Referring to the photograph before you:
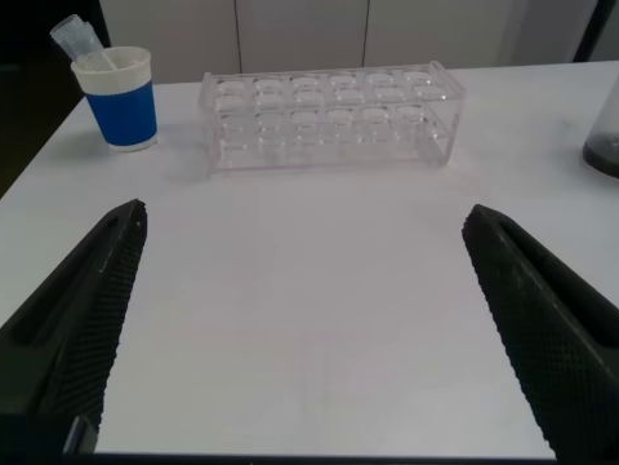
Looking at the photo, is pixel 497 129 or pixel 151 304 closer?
pixel 151 304

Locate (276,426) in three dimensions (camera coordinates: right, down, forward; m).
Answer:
(-0.018, 0.104, 0.223)

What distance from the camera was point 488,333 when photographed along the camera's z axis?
274 mm

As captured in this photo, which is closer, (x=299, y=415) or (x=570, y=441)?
(x=570, y=441)

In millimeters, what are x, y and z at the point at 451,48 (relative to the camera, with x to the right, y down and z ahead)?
(387, -504, 1182)

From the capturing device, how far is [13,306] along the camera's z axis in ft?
0.913

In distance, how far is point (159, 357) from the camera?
252 millimetres

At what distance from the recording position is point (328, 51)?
4.377 feet

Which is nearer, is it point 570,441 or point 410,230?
point 570,441

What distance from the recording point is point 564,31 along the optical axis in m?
1.246

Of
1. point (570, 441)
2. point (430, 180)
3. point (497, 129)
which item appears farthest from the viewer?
point (497, 129)

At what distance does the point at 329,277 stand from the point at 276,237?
0.060 metres

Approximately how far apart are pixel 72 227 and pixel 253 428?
0.240 meters

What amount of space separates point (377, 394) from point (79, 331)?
0.197 metres

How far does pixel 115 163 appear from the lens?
16.63 inches

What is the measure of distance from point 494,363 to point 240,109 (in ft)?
0.920

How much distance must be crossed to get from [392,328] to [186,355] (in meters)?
0.132

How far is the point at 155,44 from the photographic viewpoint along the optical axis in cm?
111.5

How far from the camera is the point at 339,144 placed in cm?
41.1

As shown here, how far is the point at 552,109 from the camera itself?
0.520 m

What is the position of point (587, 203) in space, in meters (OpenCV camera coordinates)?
(0.237, -0.025, 0.381)

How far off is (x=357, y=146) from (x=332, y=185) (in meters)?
0.052

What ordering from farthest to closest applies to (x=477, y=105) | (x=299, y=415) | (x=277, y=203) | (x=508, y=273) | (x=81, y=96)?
(x=81, y=96) > (x=477, y=105) > (x=277, y=203) > (x=299, y=415) > (x=508, y=273)
